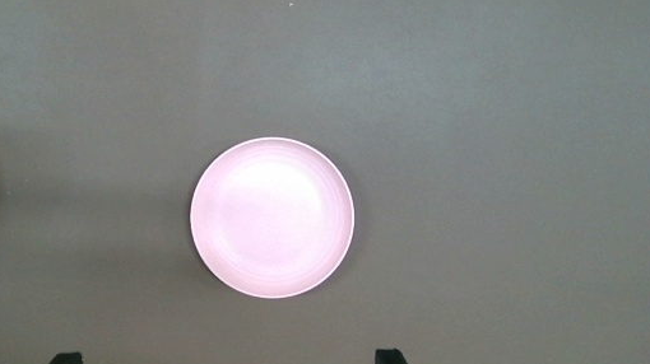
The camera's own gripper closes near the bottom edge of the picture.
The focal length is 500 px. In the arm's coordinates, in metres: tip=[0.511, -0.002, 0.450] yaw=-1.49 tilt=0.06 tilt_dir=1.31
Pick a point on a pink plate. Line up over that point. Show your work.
Pink plate: pixel (273, 204)
Spot straight below the gripper: (271, 195)
Error right in the image ≈ 0.003 m
Error up in the image ≈ -0.011 m
Image right, in the arm's axes = (cos(yaw), sin(yaw)) = (cos(-1.49), sin(-1.49)) = (0.081, -0.997)
Image up, in the arm's axes = (-sin(yaw), cos(yaw)) = (0.997, 0.081)
Move = error right * image right + error up * image up = 0.003 * (0.081, -0.997) + (-0.011) * (0.997, 0.081) = (-0.011, -0.004) m
Target = tip + move = (0.511, -0.002) + (-0.011, -0.004) = (0.500, -0.006) m
Distance to move = sqrt((-0.011)^2 + (-0.004)^2) = 0.012 m
Already lined up (within 0.02 m)? 0.012 < 0.02, so yes
